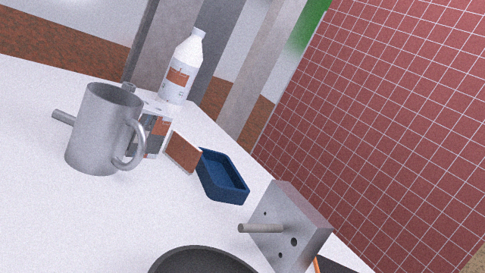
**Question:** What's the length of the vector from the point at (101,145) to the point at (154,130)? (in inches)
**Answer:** 4.0 inches

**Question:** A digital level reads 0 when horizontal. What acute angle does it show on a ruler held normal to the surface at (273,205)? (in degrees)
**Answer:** 0 deg

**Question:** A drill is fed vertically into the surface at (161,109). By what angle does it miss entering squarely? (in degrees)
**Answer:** 3 deg

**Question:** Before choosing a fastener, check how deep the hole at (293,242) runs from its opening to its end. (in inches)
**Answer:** 0.4 inches

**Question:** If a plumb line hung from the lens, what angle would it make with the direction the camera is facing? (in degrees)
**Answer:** 74 deg

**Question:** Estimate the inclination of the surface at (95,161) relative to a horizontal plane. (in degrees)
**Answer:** 90 deg

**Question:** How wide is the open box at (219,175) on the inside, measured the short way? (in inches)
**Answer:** 2.0 inches

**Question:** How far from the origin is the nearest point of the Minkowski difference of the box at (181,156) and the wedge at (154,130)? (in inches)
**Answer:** 0.8 inches

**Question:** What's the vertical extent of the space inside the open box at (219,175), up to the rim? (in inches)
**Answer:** 0.7 inches

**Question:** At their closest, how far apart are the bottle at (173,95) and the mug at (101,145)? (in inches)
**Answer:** 11.7 inches

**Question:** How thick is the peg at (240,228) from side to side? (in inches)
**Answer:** 0.4 inches

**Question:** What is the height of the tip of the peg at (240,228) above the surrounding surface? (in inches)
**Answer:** 2.4 inches

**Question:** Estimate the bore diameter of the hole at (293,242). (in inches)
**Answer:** 0.4 inches

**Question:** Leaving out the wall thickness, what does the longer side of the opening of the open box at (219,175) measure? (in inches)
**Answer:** 4.2 inches

